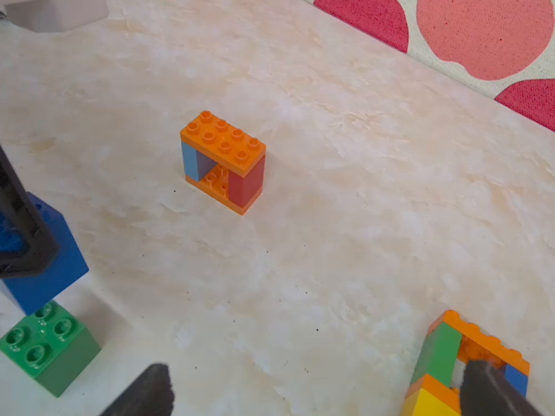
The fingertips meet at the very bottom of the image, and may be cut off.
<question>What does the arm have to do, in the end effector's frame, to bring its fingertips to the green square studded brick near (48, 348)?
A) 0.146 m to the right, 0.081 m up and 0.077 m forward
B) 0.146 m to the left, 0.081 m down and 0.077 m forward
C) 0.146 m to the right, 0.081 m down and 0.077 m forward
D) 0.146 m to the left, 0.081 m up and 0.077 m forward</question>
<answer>B</answer>
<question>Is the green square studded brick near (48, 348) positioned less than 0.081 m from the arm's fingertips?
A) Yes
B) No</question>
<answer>B</answer>
